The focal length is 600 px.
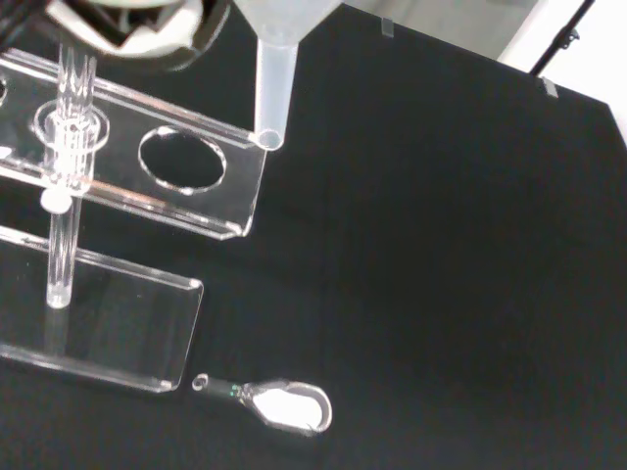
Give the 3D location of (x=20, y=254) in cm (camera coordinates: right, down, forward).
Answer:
(-22.4, 1.4, 45.7)

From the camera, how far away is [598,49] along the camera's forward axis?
1.18m

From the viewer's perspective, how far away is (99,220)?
1.640 ft

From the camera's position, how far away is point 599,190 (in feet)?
2.69

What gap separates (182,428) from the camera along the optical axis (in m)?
0.42

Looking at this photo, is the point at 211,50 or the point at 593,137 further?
the point at 593,137

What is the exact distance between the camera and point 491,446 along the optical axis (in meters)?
0.51

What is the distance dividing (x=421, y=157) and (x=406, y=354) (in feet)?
0.90

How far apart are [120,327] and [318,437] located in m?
0.17

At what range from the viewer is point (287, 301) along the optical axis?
522mm

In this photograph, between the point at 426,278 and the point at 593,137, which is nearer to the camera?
the point at 426,278

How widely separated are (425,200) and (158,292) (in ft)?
1.08

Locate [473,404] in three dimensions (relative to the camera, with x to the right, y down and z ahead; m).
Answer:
(0.139, 0.150, 0.533)

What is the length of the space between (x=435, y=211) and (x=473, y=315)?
13.0 centimetres

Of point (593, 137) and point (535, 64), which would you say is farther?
point (535, 64)

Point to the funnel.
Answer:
(274, 59)

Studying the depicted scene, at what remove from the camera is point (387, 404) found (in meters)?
0.50

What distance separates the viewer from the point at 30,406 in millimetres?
397
